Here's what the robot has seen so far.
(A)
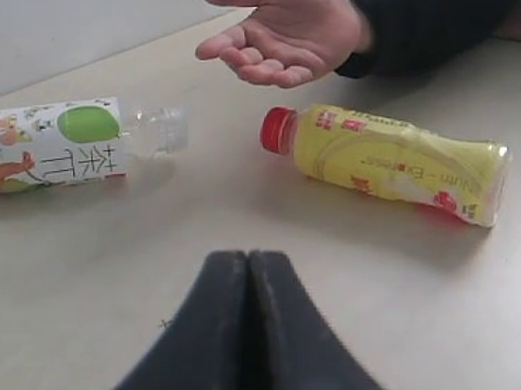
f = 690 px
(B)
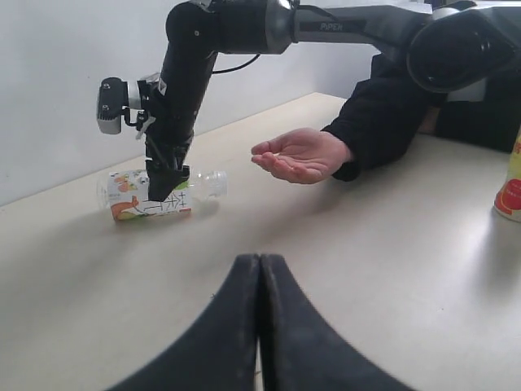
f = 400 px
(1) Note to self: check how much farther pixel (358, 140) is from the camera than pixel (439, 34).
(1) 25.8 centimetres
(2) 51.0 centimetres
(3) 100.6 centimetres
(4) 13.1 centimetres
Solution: (1) 25.8 centimetres
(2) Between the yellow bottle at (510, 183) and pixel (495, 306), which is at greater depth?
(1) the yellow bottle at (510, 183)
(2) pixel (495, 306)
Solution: (1) the yellow bottle at (510, 183)
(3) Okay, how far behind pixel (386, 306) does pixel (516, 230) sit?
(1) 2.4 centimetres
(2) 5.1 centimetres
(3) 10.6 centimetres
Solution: (3) 10.6 centimetres
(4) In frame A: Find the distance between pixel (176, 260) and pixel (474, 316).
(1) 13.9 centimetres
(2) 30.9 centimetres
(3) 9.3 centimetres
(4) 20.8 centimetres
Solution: (4) 20.8 centimetres
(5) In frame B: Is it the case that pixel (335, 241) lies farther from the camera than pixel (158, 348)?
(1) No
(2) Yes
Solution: (2) Yes
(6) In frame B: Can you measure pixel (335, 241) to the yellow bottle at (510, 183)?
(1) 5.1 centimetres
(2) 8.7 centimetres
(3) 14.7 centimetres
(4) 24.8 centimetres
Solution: (4) 24.8 centimetres
